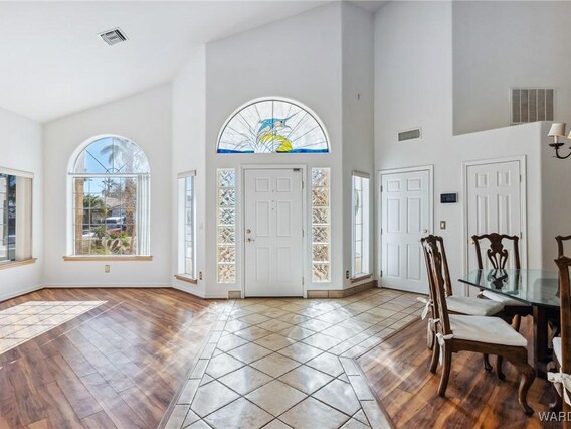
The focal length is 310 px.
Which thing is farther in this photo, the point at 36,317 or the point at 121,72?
the point at 121,72

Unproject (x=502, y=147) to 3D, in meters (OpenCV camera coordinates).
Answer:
(2.94, -0.91, 4.39)

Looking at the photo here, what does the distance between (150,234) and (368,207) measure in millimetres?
3747

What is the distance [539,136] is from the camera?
4.12 m

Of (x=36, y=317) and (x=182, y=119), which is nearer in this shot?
(x=36, y=317)

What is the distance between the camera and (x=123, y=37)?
149 inches

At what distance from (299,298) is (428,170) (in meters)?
2.81

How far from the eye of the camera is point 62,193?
17.2 ft

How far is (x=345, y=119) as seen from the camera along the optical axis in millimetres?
4821

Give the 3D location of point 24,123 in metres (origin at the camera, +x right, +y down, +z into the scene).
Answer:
(-4.17, -1.45, 4.85)

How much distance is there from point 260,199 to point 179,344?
90.3 inches

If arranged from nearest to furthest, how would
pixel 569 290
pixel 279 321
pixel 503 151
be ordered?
pixel 569 290 → pixel 279 321 → pixel 503 151

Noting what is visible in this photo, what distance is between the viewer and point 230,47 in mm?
4643

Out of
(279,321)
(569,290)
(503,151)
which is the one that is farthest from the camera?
(503,151)

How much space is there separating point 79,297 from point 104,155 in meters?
2.42

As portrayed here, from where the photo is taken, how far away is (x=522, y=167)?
13.9 feet

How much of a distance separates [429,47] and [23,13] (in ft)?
17.3

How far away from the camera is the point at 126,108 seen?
529 centimetres

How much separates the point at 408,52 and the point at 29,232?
682cm

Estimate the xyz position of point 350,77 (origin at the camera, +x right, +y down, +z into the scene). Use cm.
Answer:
(100, -213, 492)

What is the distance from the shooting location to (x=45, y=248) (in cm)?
519

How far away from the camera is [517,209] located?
4309 millimetres

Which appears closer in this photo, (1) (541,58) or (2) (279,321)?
(2) (279,321)
